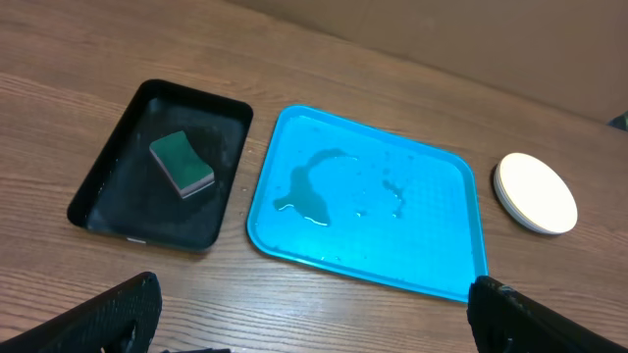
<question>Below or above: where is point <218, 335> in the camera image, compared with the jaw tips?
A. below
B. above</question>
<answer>A</answer>
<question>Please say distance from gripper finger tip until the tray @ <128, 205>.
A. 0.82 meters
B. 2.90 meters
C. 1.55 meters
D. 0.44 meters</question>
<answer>D</answer>
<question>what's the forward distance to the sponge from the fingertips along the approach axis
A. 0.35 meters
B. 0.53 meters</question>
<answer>A</answer>
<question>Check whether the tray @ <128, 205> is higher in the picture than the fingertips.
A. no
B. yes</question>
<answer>B</answer>
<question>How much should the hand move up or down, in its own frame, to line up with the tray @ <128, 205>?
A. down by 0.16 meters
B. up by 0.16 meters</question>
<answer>A</answer>
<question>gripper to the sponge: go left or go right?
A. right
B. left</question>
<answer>B</answer>
